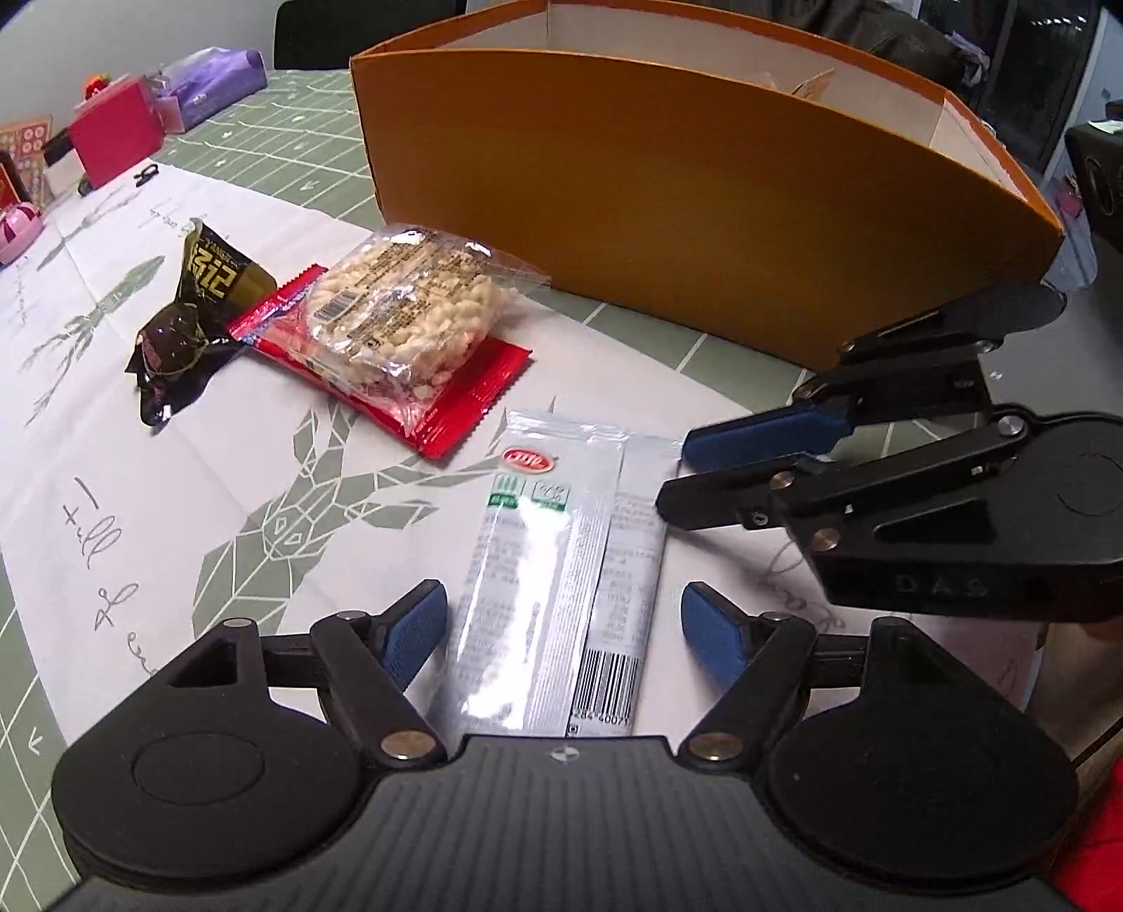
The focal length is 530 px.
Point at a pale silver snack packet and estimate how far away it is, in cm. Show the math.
Location: (554, 568)
Edge pixels: (468, 571), (652, 609)
Size in pixels = √((652 − 468)² + (609 − 571)²) = 188 px
Actual size ≈ 5.9 cm
Depth = focal length × actual size / size in pixels = 530 × 5.9 / 188 = 16.6 cm
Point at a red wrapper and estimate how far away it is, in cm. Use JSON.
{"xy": [456, 392], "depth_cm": 19.8}
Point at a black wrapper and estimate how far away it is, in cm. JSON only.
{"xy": [189, 316], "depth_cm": 19.9}
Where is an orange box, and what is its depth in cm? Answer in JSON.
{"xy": [701, 210], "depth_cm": 17.5}
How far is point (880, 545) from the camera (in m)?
0.091
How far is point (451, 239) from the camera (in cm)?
21.2
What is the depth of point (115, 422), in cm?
20.1
